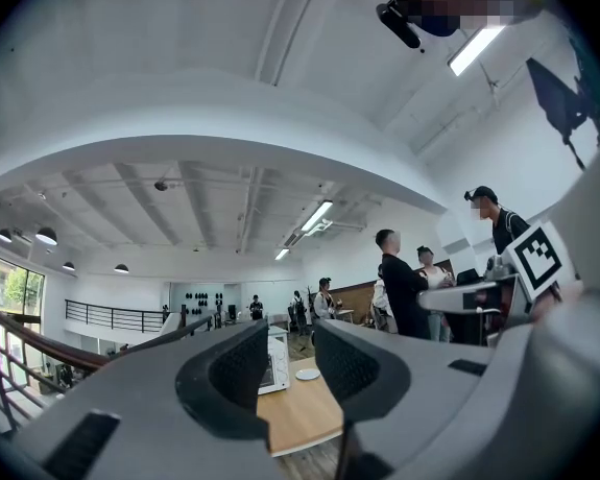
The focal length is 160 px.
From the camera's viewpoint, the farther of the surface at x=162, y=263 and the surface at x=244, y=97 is the surface at x=162, y=263.
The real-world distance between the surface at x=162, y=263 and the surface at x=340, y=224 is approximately 6.51 m.
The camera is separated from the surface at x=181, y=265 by 5.06 m.
